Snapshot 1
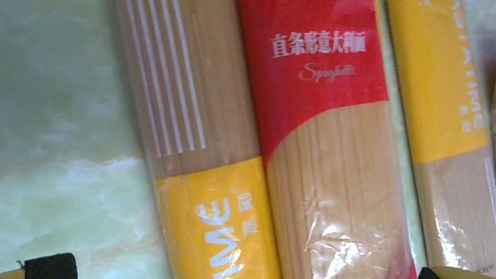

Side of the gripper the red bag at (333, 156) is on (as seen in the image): right
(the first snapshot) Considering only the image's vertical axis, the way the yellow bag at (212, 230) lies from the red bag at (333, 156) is down.
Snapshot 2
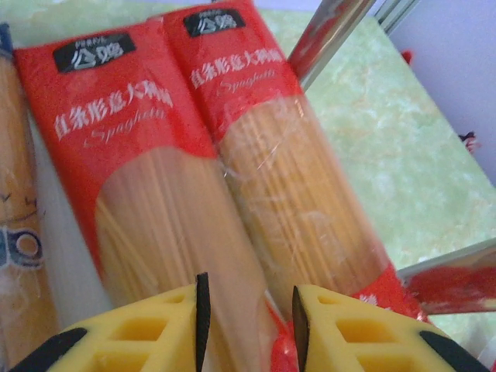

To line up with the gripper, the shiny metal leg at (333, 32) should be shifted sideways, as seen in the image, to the left.
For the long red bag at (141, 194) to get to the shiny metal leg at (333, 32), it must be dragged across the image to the right.
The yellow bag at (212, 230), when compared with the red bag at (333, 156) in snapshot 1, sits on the left.
